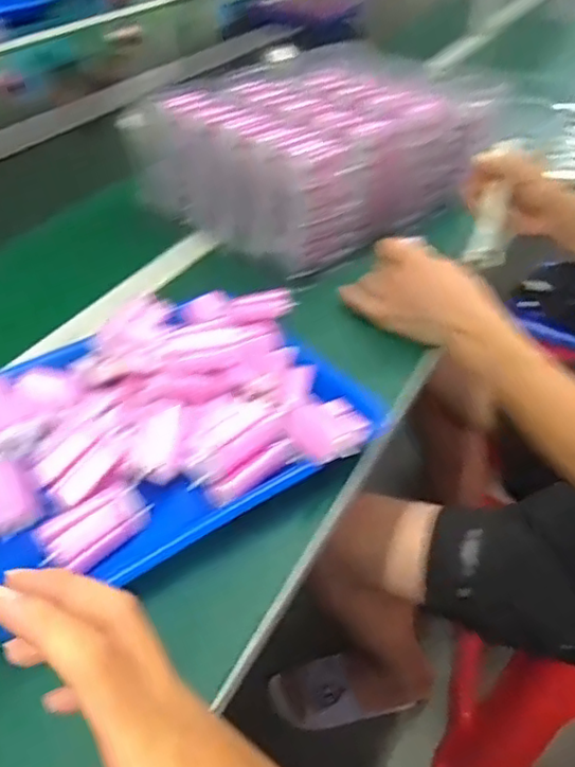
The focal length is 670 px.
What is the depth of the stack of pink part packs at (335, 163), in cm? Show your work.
Edges: (139, 183), (506, 88)
Real span ≈ 46.2 cm
Apparent span = √((506 − 139)² + (183 − 88)²) = 379 px
Distance = focal length × real span ÷ apparent span = 670 × 46.2 ÷ 379 = 81.7 cm
